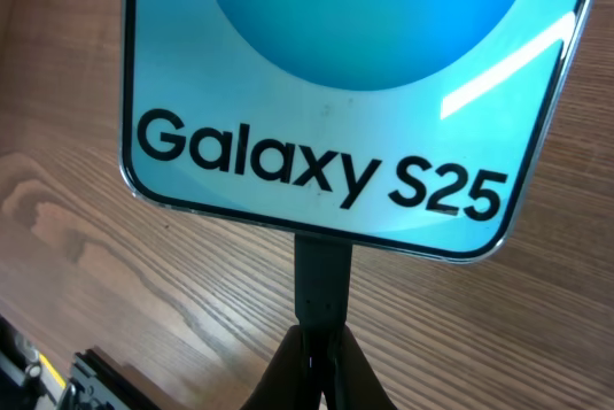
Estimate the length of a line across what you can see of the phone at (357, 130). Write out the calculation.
Actual span: about 7.0 cm
Edges: (122, 130), (546, 130)
Span in pixels = 546 - 122 = 424 px
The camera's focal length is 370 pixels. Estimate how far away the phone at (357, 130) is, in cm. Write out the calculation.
Depth = focal length * actual span / span in pixels = 370 * 7.0 / 424 = 6.1 cm
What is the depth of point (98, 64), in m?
0.48
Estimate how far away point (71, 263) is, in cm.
48.2
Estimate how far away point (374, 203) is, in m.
0.06
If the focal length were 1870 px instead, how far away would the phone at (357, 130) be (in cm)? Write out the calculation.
Depth = focal length * actual span / span in pixels = 1870 * 7.0 / 424 = 30.9 cm
